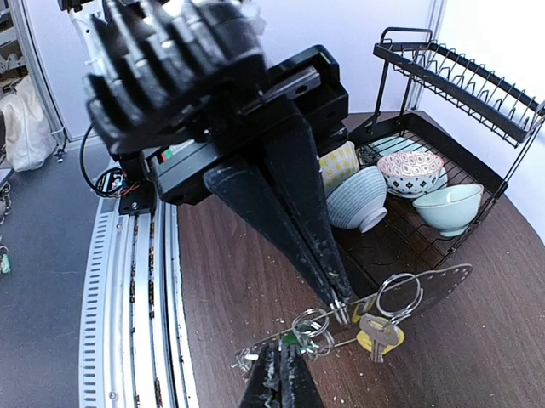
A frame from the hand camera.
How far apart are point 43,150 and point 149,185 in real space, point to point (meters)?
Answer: 0.338 meters.
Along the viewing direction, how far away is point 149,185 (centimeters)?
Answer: 49.6 centimeters.
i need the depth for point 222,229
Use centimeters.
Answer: 45.2 centimeters.
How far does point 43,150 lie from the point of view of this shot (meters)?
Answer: 0.527 meters.
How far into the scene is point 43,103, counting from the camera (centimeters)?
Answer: 50.9 centimeters.
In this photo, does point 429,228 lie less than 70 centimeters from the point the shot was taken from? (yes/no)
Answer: Yes.
